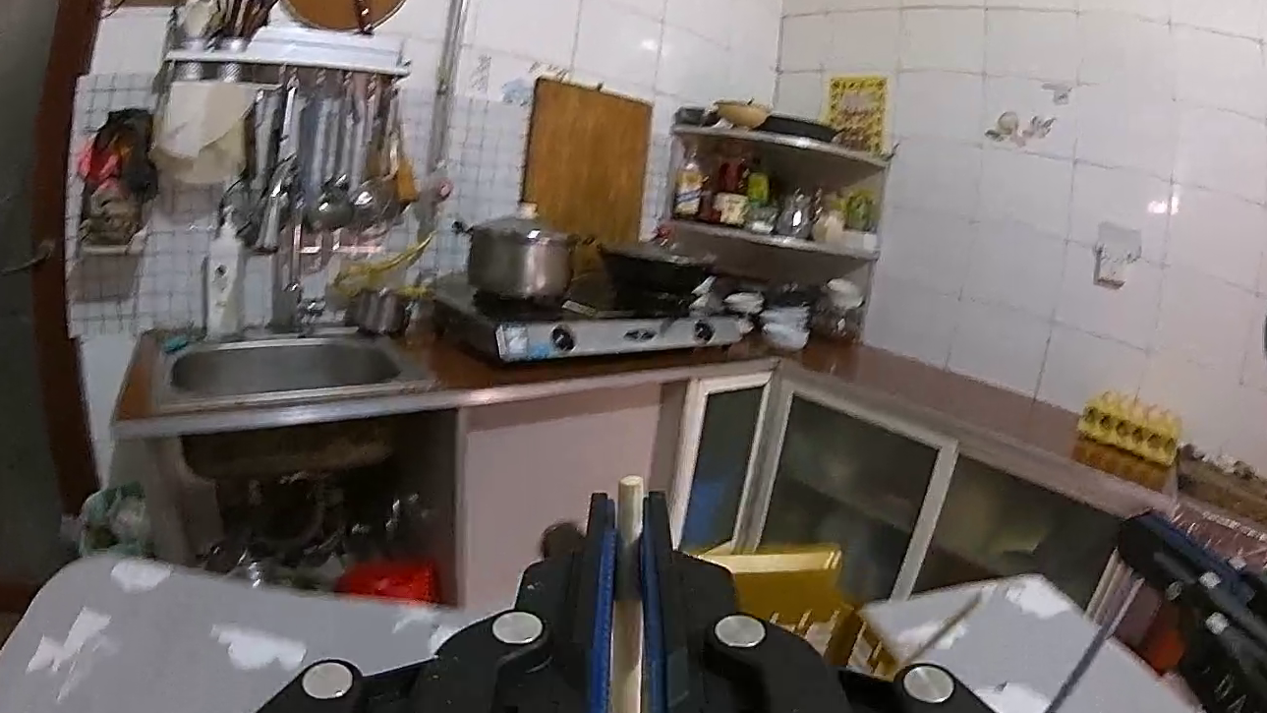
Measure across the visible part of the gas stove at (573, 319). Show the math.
Real size ~ 75.6 cm
Opposite edges: (437, 319), (737, 319)
Size in pixels = 737 - 437 = 300 px
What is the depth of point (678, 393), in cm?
143.6
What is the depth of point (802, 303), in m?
2.049
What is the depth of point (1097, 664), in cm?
42.5
